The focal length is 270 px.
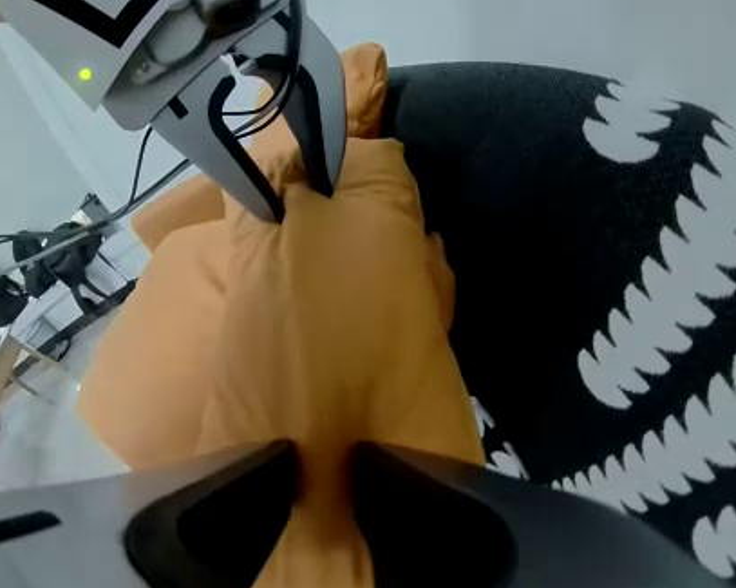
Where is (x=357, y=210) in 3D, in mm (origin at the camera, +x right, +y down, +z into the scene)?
(-6, -52, 167)

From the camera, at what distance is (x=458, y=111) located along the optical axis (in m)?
0.218

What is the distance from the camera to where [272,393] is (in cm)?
10.7

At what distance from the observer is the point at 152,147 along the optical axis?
944 mm

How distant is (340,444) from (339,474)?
12mm

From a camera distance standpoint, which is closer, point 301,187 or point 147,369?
point 301,187

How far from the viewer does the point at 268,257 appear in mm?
143

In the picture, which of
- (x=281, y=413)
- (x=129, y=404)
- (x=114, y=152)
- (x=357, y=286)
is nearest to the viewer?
(x=281, y=413)

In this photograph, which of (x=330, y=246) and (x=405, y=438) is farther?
(x=330, y=246)

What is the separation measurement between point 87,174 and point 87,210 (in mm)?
243

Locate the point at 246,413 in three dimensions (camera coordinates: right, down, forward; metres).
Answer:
(-0.052, 0.053, 0.105)

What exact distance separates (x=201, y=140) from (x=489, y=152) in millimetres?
202

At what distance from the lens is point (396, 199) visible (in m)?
0.185

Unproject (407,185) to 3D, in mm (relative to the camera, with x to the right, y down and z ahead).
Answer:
(31, -81, 202)

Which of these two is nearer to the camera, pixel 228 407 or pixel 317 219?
pixel 228 407

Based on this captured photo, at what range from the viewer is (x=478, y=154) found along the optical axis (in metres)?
0.209

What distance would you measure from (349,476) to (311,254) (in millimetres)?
107

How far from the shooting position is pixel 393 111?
0.268 metres

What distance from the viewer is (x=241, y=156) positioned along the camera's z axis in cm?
13.3

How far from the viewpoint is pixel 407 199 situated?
0.192m

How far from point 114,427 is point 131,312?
6.47 inches

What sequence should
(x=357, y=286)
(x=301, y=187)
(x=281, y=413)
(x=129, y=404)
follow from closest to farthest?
1. (x=281, y=413)
2. (x=357, y=286)
3. (x=301, y=187)
4. (x=129, y=404)

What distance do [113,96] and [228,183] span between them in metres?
0.077
